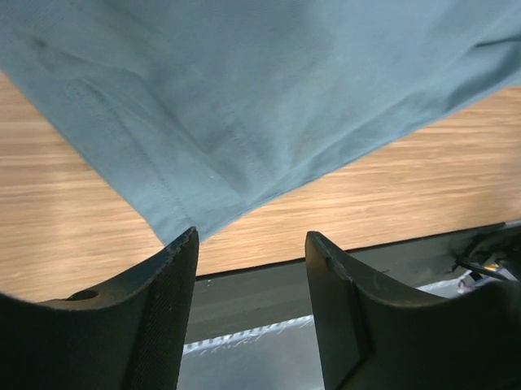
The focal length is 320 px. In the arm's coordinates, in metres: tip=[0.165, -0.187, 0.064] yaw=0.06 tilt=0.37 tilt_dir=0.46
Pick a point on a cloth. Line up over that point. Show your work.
Cloth: at (207, 107)
Where the gripper would land: (223, 168)
Offset right in the image ≈ -0.006 m
Offset up in the image ≈ 0.040 m
Image right, in the arm's axes = (cos(yaw), sin(yaw)) = (cos(0.06), sin(0.06)) = (0.998, 0.060)
Image up, in the arm's axes = (-sin(yaw), cos(yaw)) = (-0.060, 0.998)
Move = offset right · image right + offset up · image up = -0.006 · (0.998, 0.060) + 0.040 · (-0.060, 0.998) = (-0.008, 0.040) m
Goal = tip + move = (0.165, -0.187) + (-0.008, 0.040) = (0.157, -0.147) m
Length of the move = √((-0.008)² + 0.040²) = 0.041 m
Already lined up (within 0.02 m)? 0.041 ≥ 0.02, so no
